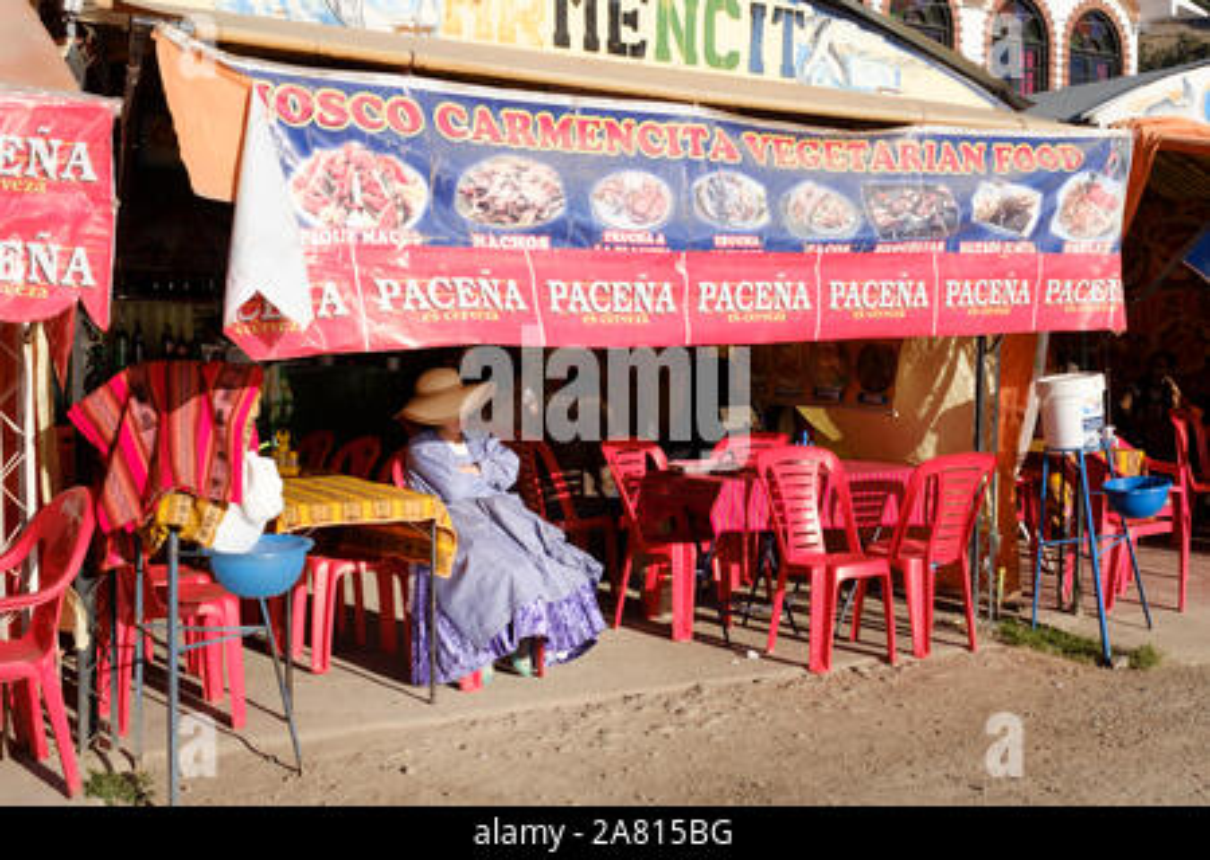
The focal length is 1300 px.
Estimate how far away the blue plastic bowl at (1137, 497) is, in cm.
722.7
